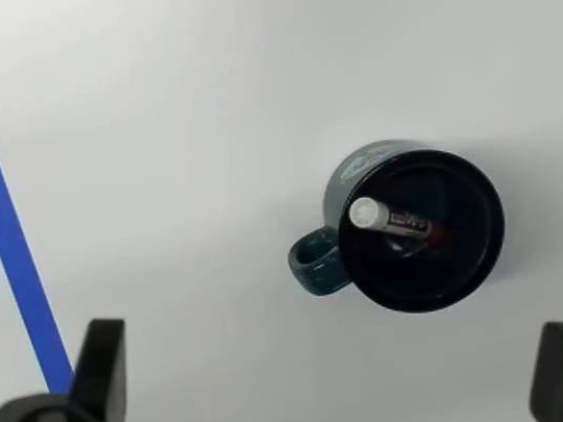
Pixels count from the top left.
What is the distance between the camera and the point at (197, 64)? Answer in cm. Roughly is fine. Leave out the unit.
54
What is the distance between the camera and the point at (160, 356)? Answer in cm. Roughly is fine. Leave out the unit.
59
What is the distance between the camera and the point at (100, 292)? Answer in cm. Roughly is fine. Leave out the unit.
57
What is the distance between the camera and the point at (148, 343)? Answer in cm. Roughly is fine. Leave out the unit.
59
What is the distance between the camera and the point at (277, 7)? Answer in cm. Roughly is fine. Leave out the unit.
54
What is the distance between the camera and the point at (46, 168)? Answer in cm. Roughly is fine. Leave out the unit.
55
